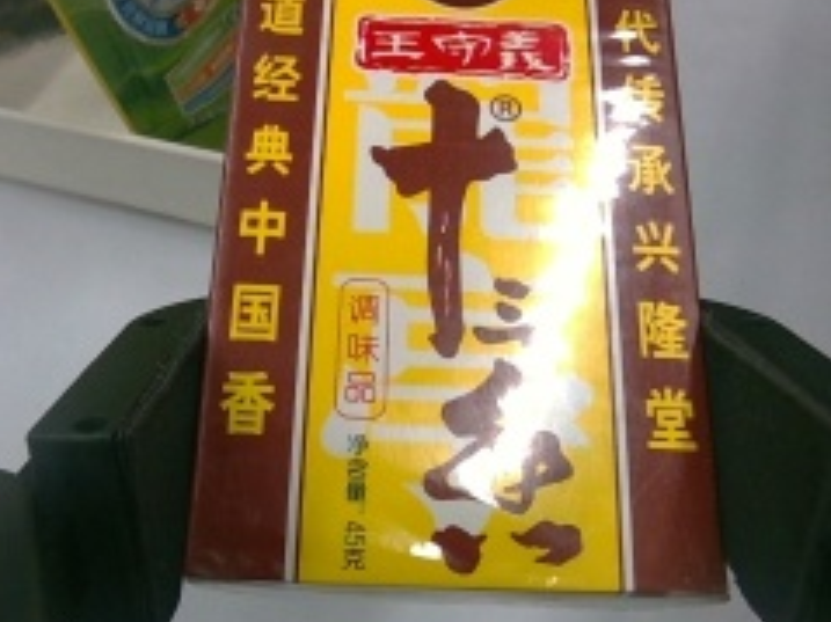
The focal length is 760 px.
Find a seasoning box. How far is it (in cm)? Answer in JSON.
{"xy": [457, 422], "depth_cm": 7.7}
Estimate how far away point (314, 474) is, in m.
0.07
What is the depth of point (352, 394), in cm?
7.8
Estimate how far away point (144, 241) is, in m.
0.30
